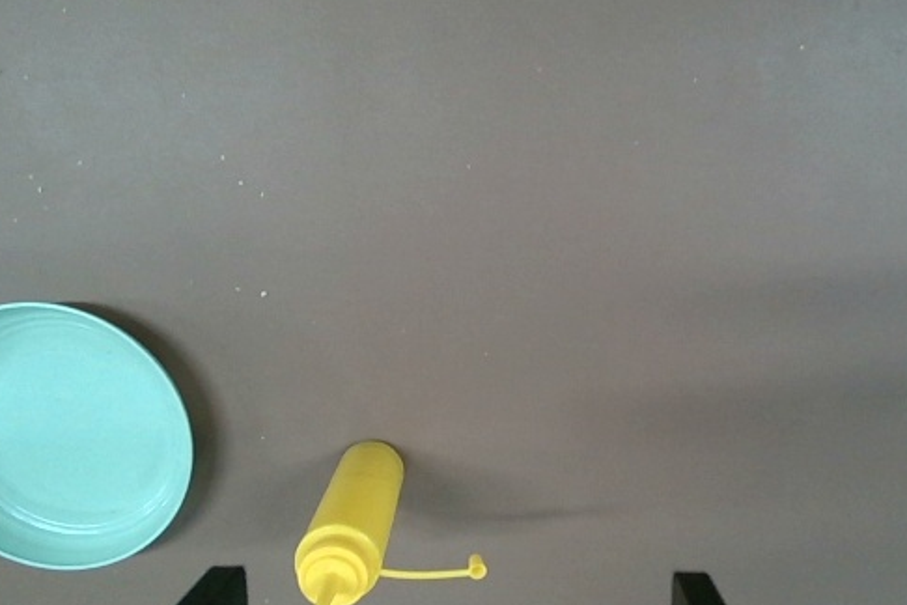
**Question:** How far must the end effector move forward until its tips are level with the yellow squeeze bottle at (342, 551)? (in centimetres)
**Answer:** 21.9 cm

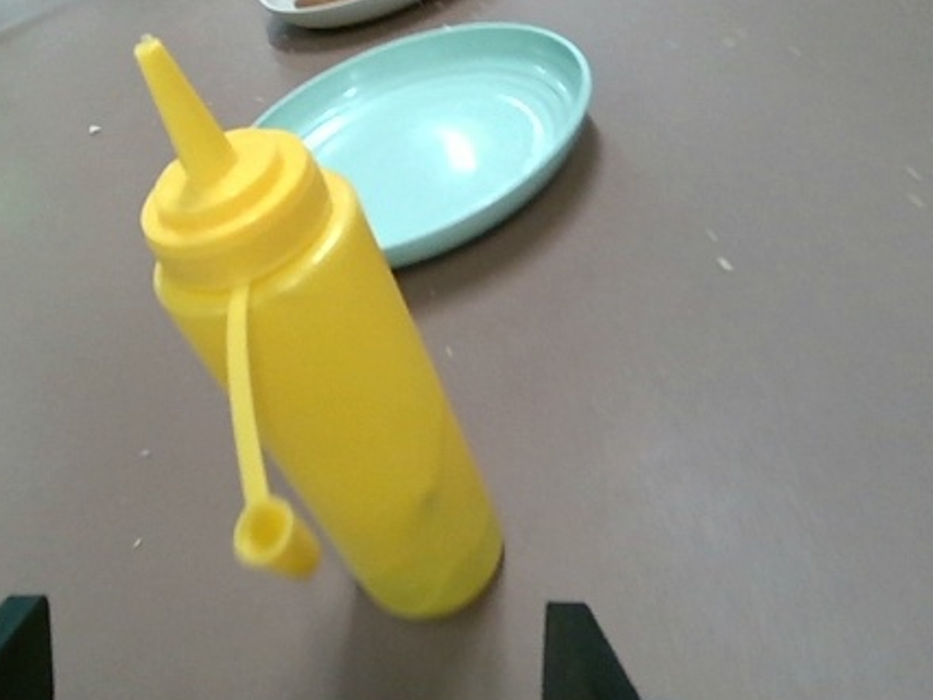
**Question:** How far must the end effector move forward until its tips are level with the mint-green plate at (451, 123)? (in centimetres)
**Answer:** 30.1 cm

